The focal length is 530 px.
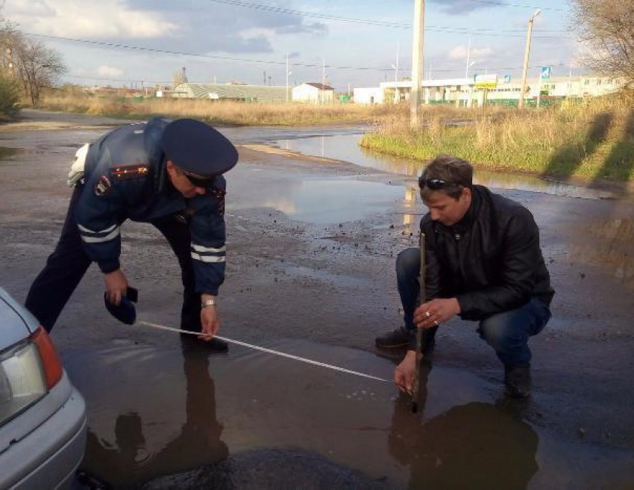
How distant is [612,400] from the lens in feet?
9.73

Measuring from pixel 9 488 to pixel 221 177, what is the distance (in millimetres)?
1858

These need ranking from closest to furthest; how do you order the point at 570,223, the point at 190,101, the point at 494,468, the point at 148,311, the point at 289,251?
1. the point at 494,468
2. the point at 148,311
3. the point at 289,251
4. the point at 570,223
5. the point at 190,101

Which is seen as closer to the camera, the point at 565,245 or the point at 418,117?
the point at 565,245

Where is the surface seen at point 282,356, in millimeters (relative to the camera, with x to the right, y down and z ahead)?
(-225, 723, 3465)

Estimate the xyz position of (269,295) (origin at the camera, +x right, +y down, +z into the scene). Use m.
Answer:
(-0.40, 0.42, 4.50)

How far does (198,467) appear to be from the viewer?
2.39 metres

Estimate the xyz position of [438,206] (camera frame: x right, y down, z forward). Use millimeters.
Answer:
(601, -190, 2648)

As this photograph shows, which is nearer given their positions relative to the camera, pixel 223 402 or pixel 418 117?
pixel 223 402

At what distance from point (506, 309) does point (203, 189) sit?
1.70 metres

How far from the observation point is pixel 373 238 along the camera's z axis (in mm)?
6484

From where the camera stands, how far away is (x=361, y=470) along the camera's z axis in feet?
7.88

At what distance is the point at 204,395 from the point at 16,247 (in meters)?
3.69

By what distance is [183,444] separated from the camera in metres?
2.56

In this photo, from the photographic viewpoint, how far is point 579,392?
305 centimetres

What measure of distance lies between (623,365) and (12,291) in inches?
178

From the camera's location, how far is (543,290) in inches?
116

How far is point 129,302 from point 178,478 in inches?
49.6

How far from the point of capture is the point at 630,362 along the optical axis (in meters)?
3.42

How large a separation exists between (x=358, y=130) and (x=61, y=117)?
22.1m

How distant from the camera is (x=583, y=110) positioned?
17812 mm

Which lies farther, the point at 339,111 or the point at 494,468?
the point at 339,111

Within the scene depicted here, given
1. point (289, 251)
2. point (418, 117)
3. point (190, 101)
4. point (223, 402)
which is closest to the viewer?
point (223, 402)
